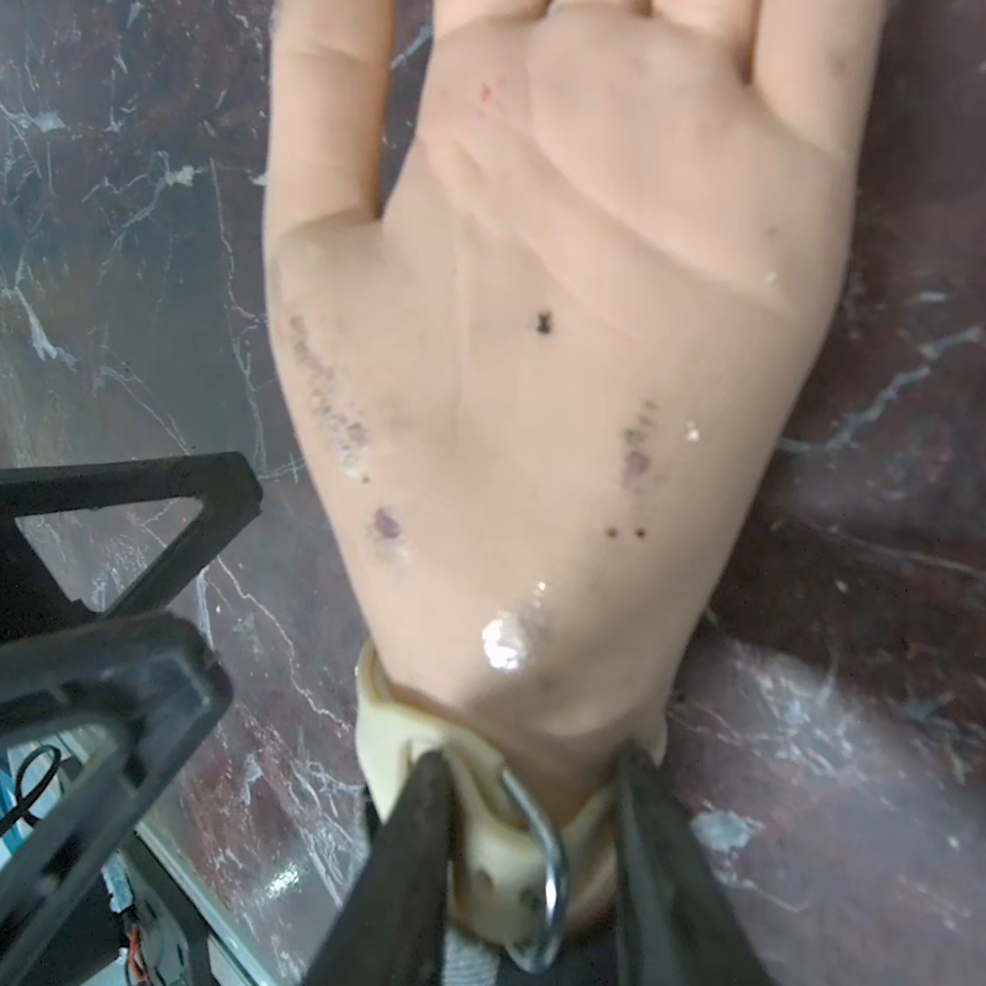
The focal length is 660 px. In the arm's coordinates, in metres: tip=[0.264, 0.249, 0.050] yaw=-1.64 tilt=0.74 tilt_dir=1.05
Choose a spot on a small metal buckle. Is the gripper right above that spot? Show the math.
Small metal buckle: pixel (535, 957)
Going straight down, the gripper lands at: (533, 783)
Offset right in the image ~ 0.010 m
Offset up in the image ~ -0.011 m
Image right, in the arm's axes = (cos(yaw), sin(yaw)) = (cos(-1.64), sin(-1.64)) = (-0.069, -0.998)
Image up, in the arm's axes = (-sin(yaw), cos(yaw)) = (0.998, -0.069)
Move = offset right * image right + offset up * image up = 0.010 * (-0.069, -0.998) + (-0.011) * (0.998, -0.069) = (-0.012, -0.009) m
Target = tip + move = (0.264, 0.249) + (-0.012, -0.009) = (0.252, 0.240) m
Length of the move = sqrt((-0.012)**2 + (-0.009)**2) = 0.015 m
Lined up (within 0.02 m)? 0.015 < 0.02, so yes
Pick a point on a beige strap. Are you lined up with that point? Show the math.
Beige strap: pixel (424, 733)
Going straight down, the gripper lands at: (533, 783)
Offset right in the image ~ -0.011 m
Offset up in the image ~ 0.009 m
Image right, in the arm's axes = (cos(yaw), sin(yaw)) = (cos(-1.64), sin(-1.64)) = (-0.069, -0.998)
Image up, in the arm's axes = (-sin(yaw), cos(yaw)) = (0.998, -0.069)
Move = offset right * image right + offset up * image up = -0.011 * (-0.069, -0.998) + 0.009 * (0.998, -0.069) = (0.010, 0.010) m
Target = tip + move = (0.264, 0.249) + (0.010, 0.010) = (0.274, 0.259) m
Length of the move = sqrt(0.010**2 + 0.010**2) = 0.014 m
Lined up (within 0.02 m)? 0.014 < 0.02, so yes
